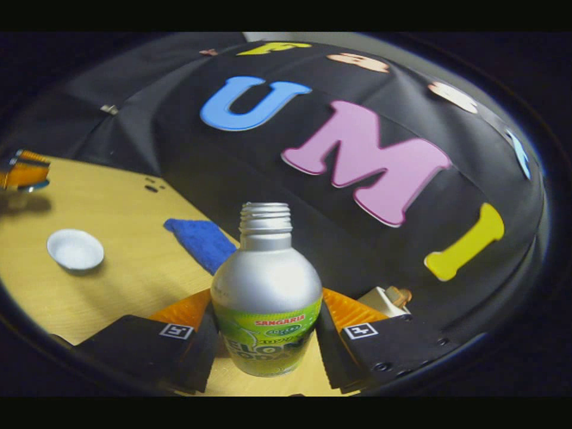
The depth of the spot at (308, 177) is 0.478 meters.
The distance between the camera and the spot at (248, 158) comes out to 0.505 meters.
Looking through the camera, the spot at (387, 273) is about 0.459 meters away.
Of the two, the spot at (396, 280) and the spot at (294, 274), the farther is the spot at (396, 280).
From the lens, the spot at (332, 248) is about 0.498 meters away.
